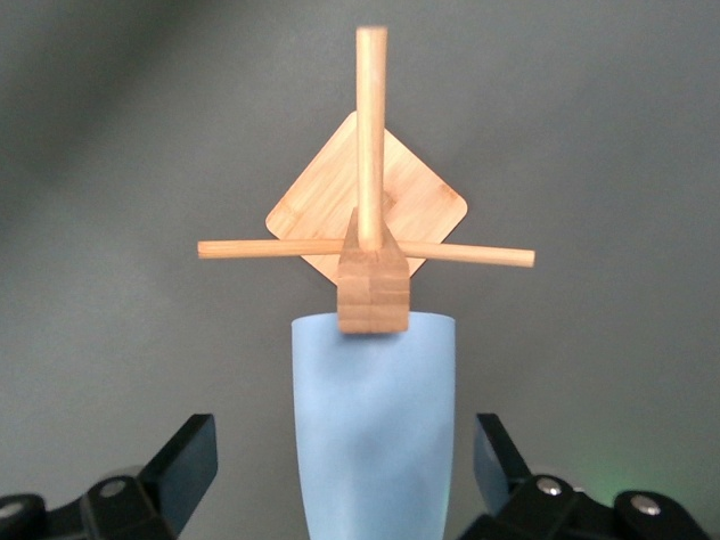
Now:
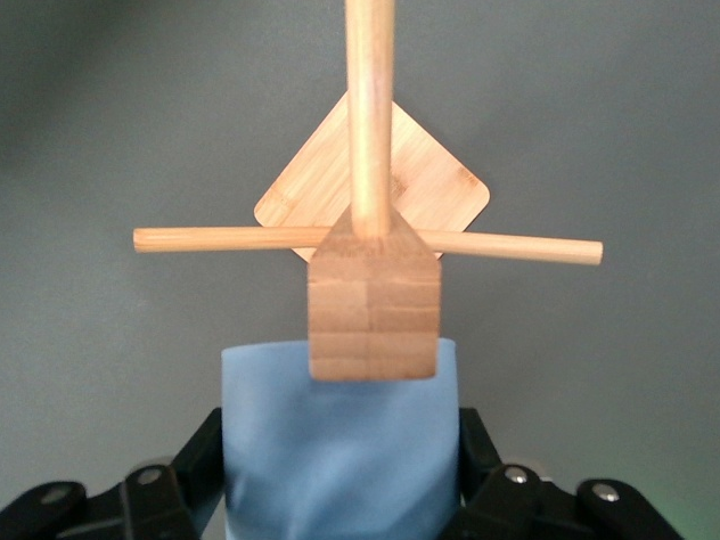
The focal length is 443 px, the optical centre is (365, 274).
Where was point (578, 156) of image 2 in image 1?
[542, 174]
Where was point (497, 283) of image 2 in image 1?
[474, 282]
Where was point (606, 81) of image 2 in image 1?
[565, 111]
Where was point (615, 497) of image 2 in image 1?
on the gripper
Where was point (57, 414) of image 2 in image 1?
[89, 399]
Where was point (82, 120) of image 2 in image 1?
[117, 142]
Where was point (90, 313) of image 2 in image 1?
[120, 310]
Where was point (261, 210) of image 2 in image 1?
[272, 220]
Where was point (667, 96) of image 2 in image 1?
[616, 124]
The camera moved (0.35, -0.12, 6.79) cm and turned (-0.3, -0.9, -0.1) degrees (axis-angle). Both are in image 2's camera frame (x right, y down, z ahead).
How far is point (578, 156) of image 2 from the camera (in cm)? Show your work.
Match in image 1: (542, 174)
Lens distortion: small
Without the rotation = (542, 174) rotated by (0.3, 0.9, 0.1) degrees = (551, 171)
Disparity in x = 551 - 578 = -27 px
Pixels from centre = 551 - 365 = 186 px
Depth = (focal length * move right - pixels from centre * move ahead) / disparity = (443 * 0.35 - 186 * 6.79) / (-27) = (155.05 - 1262.94) / (-27) = -1107.89 / (-27) = 41.0 cm
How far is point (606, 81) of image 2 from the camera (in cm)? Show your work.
Match in image 1: (565, 111)
Lens distortion: small
Without the rotation = (565, 111) rotated by (0.3, 0.9, 0.1) degrees = (574, 108)
Disparity in x = 574 - 606 = -32 px
Pixels from centre = 574 - 365 = 209 px
Depth = (focal length * move right - pixels from centre * move ahead) / disparity = (443 * 0.35 - 209 * 6.79) / (-32) = (155.05 - 1419.11) / (-32) = -1264.06 / (-32) = 39.5 cm
